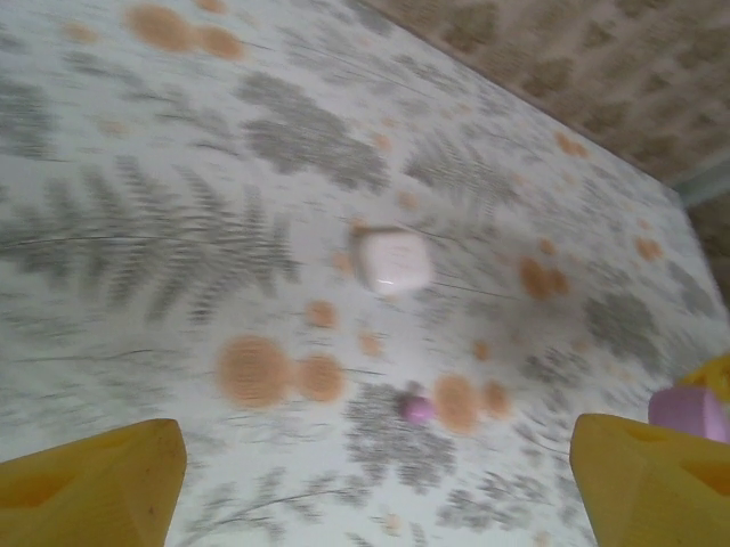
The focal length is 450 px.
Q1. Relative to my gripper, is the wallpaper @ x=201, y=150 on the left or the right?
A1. Left.

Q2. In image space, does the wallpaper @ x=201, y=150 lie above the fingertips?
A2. Yes.

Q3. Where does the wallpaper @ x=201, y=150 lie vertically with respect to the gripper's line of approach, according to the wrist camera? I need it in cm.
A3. 2.0 cm up.

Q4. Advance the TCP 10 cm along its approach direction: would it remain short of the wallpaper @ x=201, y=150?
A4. Yes.

